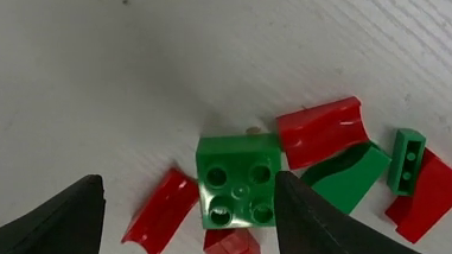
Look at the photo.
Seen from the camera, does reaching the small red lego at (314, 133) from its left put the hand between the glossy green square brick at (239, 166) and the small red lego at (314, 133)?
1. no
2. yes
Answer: 2.
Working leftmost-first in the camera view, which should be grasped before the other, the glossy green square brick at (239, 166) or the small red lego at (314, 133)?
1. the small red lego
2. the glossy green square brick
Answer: 2.
